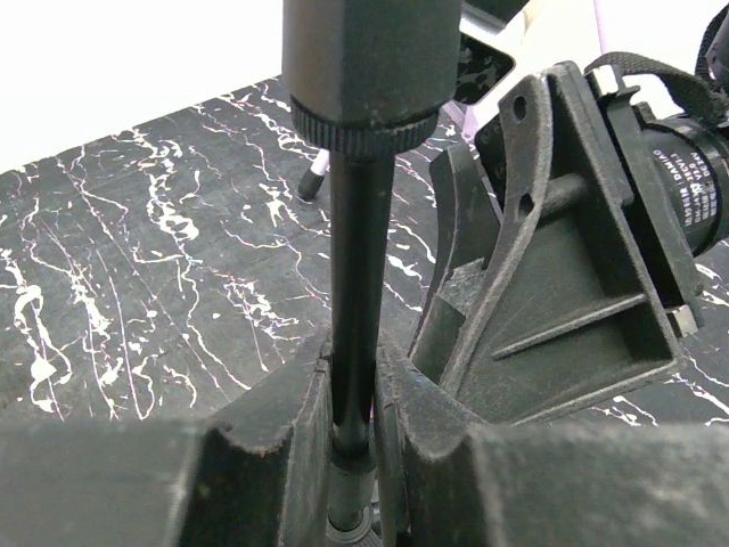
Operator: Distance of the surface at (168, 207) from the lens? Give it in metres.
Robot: 0.451 metres
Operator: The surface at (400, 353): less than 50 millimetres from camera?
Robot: nope
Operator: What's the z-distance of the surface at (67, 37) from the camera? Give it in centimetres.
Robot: 47.4 centimetres
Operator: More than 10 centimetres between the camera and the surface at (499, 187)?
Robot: yep
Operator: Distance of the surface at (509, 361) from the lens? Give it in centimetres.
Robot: 14.9 centimetres
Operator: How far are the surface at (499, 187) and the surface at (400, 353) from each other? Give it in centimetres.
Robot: 10.7 centimetres
